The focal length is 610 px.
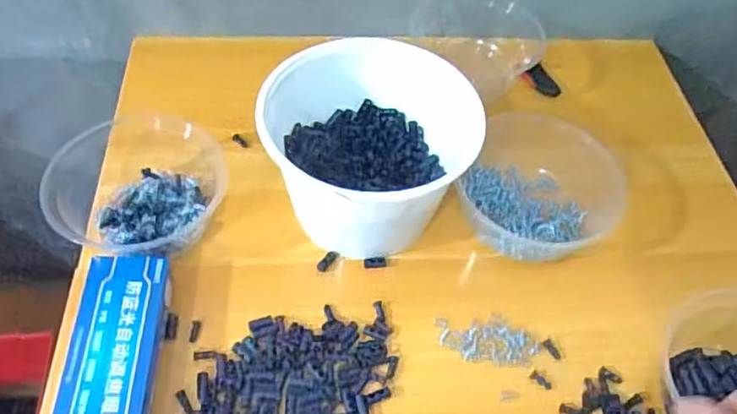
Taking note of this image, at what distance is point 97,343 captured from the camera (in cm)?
41.7

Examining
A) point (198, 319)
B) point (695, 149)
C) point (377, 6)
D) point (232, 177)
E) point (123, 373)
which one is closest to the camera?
point (123, 373)

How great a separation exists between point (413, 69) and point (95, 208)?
298 mm

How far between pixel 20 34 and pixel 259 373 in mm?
499

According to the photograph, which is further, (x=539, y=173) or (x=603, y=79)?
(x=603, y=79)

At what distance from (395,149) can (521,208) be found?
121 mm

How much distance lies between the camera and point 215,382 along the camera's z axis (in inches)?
17.07

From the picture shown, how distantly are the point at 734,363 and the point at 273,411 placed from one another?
0.34 metres

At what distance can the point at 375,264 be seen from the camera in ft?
1.64

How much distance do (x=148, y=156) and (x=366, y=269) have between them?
0.24 metres

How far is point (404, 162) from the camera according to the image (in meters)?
0.53

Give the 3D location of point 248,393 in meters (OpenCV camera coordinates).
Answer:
(-0.085, 0.132, 0.429)

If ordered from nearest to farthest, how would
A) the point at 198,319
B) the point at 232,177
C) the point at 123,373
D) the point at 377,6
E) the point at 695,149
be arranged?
the point at 123,373 < the point at 198,319 < the point at 232,177 < the point at 695,149 < the point at 377,6

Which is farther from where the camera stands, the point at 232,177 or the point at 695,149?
the point at 695,149

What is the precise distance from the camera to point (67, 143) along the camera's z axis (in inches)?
30.22

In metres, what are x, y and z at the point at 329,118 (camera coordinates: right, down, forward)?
(-0.035, -0.079, 0.540)

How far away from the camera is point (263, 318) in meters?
0.46

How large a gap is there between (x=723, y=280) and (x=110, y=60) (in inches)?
25.97

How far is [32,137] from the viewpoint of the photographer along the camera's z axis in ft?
2.56

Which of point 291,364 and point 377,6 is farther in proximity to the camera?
point 377,6

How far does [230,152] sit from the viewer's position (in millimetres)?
561

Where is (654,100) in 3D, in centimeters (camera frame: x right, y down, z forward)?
(30.1, -11.3, 63.7)

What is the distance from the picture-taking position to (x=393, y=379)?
1.453ft
